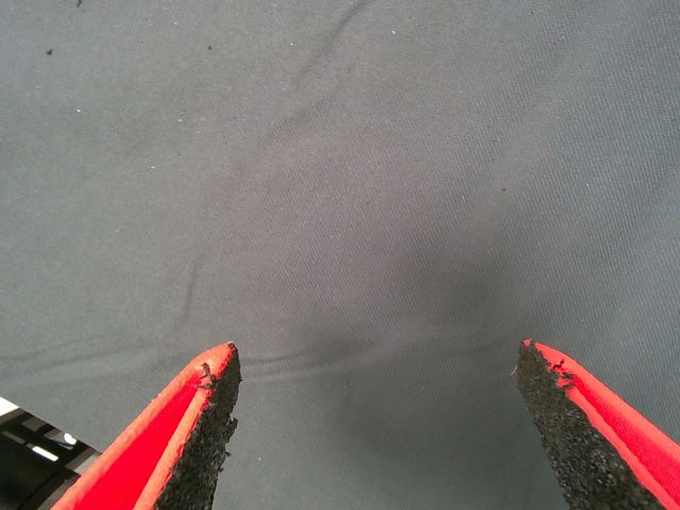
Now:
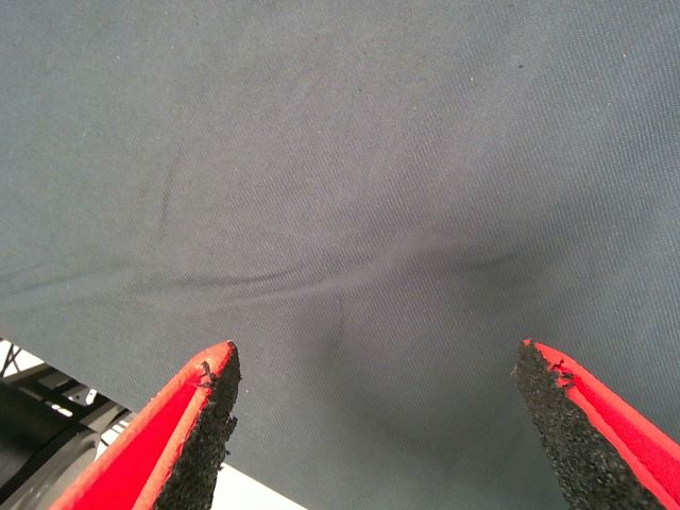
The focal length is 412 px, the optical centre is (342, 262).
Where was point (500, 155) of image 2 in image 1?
[487, 260]
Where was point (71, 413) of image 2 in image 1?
[56, 457]
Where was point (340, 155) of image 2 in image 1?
[349, 256]
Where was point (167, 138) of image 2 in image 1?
[194, 237]
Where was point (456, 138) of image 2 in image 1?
[449, 245]
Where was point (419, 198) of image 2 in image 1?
[417, 293]
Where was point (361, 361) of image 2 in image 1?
[365, 433]
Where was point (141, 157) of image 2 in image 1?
[169, 252]
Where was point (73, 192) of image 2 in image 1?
[104, 281]
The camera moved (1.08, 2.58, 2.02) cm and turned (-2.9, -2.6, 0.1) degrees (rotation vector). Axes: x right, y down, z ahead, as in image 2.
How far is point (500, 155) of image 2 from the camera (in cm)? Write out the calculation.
Match in image 1: (487, 260)
Lens distortion: small
With the camera's turn undone = (487, 260) rotated by (2.9, 2.6, -0.1) degrees = (509, 239)
Disparity in y = 239 - 155 = 84 px
Pixels from centre = 239 - 262 = -23 px
Depth = (focal length * move down - pixels from centre * move ahead) / disparity = (412 * 2.58 - (-23) * 2.02) / 84 = (1062.96 - (-46.46)) / 84 = 1109.42 / 84 = 13.2 cm
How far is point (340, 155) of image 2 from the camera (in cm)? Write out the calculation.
Match in image 1: (349, 256)
Lens distortion: small
With the camera's turn undone = (349, 256) rotated by (2.9, 2.6, -0.1) degrees = (368, 235)
Disparity in y = 235 - 155 = 80 px
Pixels from centre = 235 - 262 = -27 px
Depth = (focal length * move down - pixels from centre * move ahead) / disparity = (412 * 2.58 - (-27) * 2.02) / 80 = (1062.96 - (-54.54)) / 80 = 1117.5 / 80 = 14.0 cm
